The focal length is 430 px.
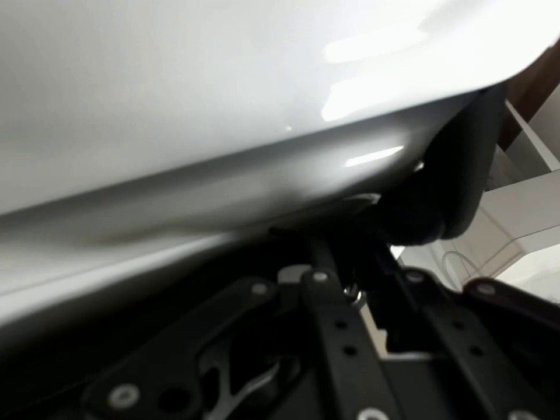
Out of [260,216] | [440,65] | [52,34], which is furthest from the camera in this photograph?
[260,216]

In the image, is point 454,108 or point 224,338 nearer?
point 224,338

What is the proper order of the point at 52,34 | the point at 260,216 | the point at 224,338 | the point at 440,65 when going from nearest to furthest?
1. the point at 52,34
2. the point at 224,338
3. the point at 440,65
4. the point at 260,216

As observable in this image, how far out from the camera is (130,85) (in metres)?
0.098

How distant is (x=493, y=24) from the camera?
0.122 metres

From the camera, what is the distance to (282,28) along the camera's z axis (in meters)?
0.099

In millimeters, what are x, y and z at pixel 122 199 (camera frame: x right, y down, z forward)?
(-50, -3, 133)

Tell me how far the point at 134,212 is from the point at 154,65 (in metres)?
0.060

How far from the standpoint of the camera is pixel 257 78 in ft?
0.360

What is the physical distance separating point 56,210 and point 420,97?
119 millimetres

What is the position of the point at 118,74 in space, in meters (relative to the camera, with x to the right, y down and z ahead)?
(-0.036, -0.030, 0.094)

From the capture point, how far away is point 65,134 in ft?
0.341

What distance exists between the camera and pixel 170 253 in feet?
0.562

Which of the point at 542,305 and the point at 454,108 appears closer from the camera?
the point at 542,305

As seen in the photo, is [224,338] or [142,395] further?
[224,338]

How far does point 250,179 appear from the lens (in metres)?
0.147

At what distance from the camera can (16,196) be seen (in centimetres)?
11.7

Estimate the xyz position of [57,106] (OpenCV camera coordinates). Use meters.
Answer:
(-0.051, -0.024, 0.096)

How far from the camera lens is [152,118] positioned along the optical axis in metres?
0.109

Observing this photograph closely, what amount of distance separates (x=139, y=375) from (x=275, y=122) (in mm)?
77

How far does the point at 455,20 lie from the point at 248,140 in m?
0.065

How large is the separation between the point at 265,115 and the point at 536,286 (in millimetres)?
2670

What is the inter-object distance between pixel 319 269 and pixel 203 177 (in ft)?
0.155
